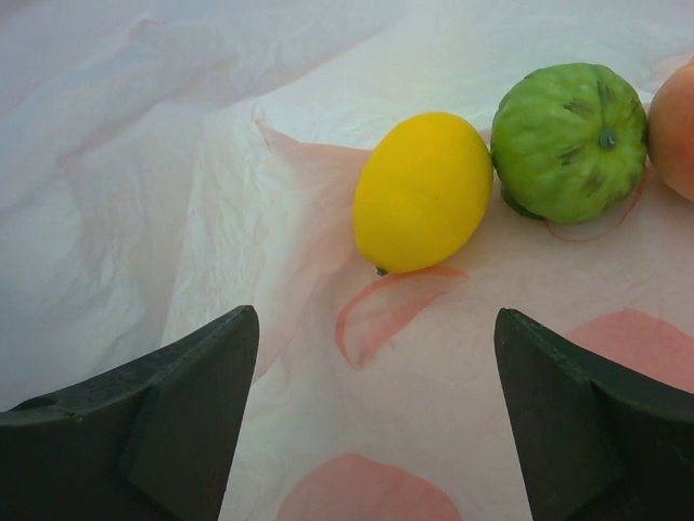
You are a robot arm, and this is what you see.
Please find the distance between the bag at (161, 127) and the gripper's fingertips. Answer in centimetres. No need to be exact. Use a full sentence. The straight-line distance between the gripper tips and the bag at (161, 127) is 35 cm.
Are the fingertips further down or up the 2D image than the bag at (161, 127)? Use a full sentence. The fingertips are further down in the 2D image.
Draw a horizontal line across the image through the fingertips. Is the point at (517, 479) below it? Yes.
